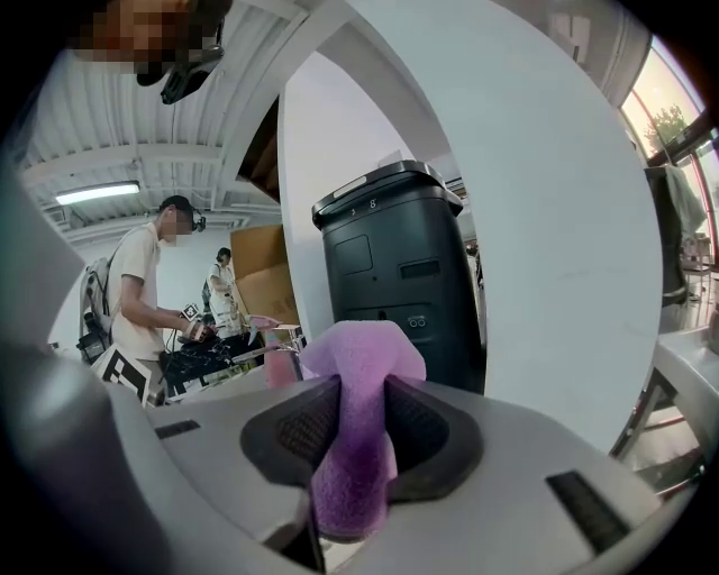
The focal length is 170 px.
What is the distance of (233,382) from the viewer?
35.0 cm

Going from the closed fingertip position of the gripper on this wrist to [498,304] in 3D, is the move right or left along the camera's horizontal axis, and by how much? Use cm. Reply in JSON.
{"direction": "right", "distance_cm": 13.9}

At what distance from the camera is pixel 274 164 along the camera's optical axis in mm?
1679

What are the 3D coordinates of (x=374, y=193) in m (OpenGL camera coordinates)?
(0.037, 0.316, -0.500)

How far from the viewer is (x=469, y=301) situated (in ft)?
1.54

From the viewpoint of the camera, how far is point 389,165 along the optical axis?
417 millimetres

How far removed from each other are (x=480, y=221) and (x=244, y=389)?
590 mm

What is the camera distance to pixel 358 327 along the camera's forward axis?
0.371 ft

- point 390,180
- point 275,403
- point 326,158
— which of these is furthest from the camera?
point 326,158

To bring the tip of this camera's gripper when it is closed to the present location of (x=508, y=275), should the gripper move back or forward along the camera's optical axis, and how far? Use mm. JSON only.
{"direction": "forward", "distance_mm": 24}

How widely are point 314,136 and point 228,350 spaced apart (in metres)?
1.41

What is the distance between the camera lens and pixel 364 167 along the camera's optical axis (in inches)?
50.92

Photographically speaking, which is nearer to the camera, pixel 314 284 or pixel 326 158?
pixel 314 284

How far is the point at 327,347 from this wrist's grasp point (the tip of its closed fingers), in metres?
0.02

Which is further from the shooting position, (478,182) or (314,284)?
(314,284)

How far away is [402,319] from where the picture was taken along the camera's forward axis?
519 millimetres

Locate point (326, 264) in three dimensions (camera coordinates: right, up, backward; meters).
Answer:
(-0.153, 0.115, -0.693)

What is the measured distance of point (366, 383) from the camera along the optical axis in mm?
96

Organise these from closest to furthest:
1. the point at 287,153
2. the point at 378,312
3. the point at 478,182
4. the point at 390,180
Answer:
1. the point at 478,182
2. the point at 390,180
3. the point at 378,312
4. the point at 287,153

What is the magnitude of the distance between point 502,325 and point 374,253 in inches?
17.31

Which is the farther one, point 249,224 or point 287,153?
point 249,224

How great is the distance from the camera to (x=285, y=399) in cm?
6.7

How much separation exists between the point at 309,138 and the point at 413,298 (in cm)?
121.6

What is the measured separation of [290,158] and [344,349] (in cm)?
111.8

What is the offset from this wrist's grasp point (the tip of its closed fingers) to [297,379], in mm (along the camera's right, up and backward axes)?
(-149, -153, -256)

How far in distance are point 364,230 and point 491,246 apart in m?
0.46

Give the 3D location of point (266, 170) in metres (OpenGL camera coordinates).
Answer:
(-1.236, 1.571, -1.736)
